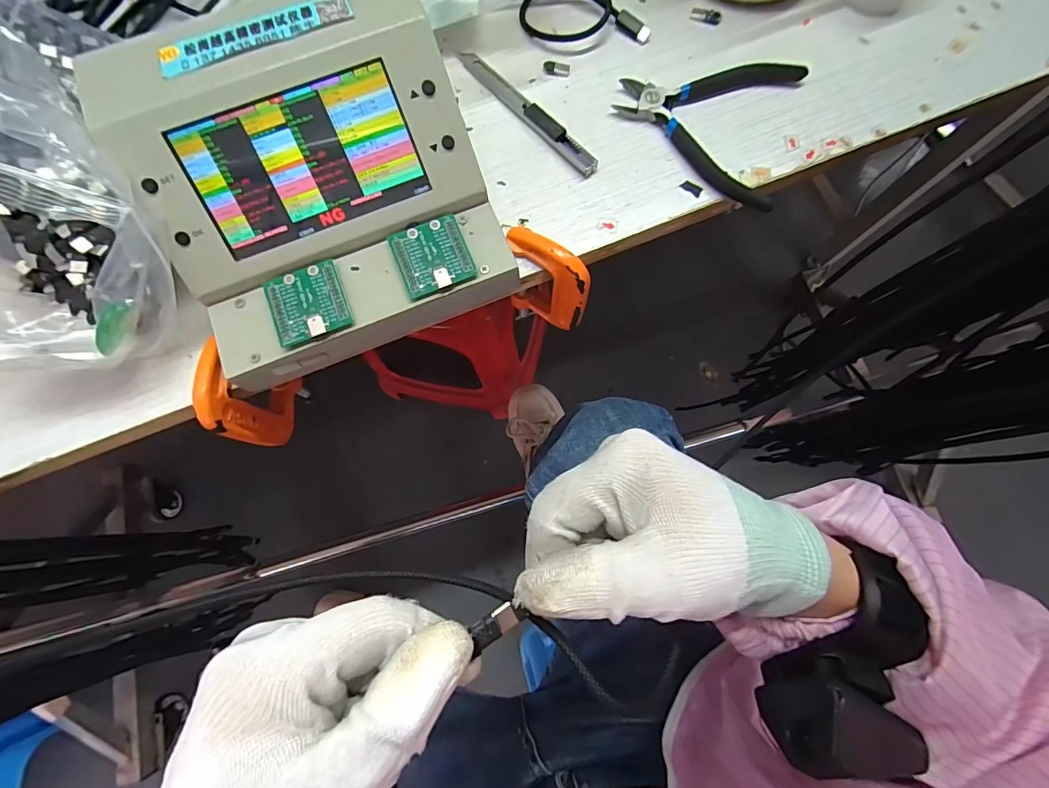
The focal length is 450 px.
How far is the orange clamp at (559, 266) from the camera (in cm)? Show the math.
Opposite edges: (510, 227), (576, 326)
Actual span parallel to the image plane: about 7.9 cm
Span in pixels = sqrt((576 - 510)^2 + (326 - 227)^2) = 119 px
Distance = focal length * actual span / span in pixels = 450 * 7.9 / 119 = 29.9 cm
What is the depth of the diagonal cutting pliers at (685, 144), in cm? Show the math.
Opposite edges: (619, 79), (803, 79)
Actual span parallel to the image plane: about 12.1 cm
Span in pixels = 803 - 619 = 184 px
Distance = focal length * actual span / span in pixels = 450 * 12.1 / 184 = 29.6 cm
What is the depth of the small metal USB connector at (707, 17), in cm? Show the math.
Opposite edges: (691, 12), (721, 19)
Actual span parallel to the image plane: about 2.2 cm
Span in pixels = sqrt((721 - 691)^2 + (19 - 12)^2) = 31 px
Distance = focal length * actual span / span in pixels = 450 * 2.2 / 31 = 31.9 cm
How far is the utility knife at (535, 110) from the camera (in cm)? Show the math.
Opposite edges: (463, 52), (595, 171)
Actual span parallel to the image plane: about 11.8 cm
Span in pixels = sqrt((595 - 463)^2 + (171 - 52)^2) = 178 px
Distance = focal length * actual span / span in pixels = 450 * 11.8 / 178 = 29.8 cm
